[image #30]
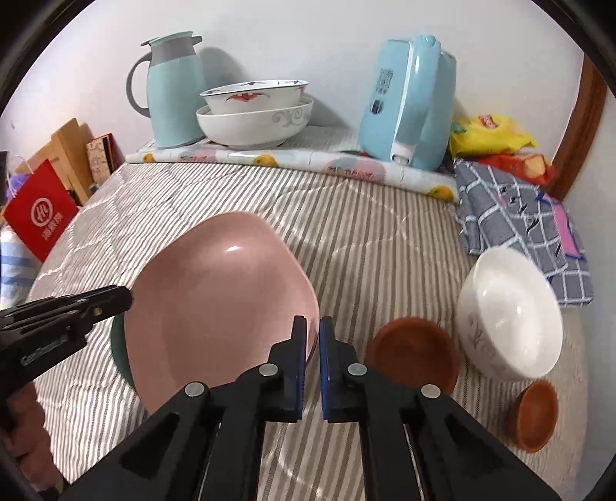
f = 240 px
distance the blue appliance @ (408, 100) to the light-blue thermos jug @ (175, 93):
385 millimeters
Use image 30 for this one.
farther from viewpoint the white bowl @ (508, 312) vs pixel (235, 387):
the white bowl @ (508, 312)
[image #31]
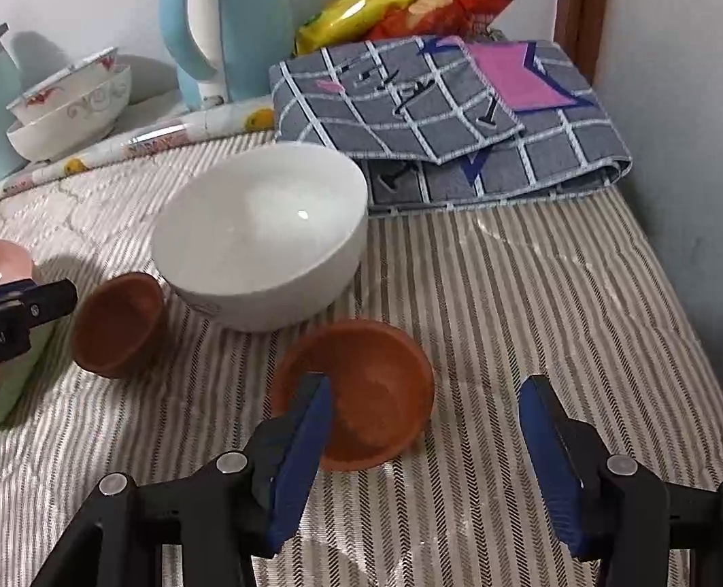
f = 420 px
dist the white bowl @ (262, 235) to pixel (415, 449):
159 millimeters
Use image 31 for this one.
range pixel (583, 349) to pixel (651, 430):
60 millimeters
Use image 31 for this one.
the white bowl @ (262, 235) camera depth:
261 millimeters
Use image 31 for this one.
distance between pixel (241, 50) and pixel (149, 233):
206 millimeters
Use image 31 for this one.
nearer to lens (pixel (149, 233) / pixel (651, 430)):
pixel (651, 430)
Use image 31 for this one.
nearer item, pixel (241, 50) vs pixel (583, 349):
pixel (583, 349)
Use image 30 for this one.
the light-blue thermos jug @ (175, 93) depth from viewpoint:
291 millimeters
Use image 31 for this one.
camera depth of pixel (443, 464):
180 millimeters
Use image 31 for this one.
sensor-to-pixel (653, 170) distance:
376 millimeters
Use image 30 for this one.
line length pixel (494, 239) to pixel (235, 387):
269 millimeters
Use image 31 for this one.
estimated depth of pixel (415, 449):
186 millimeters
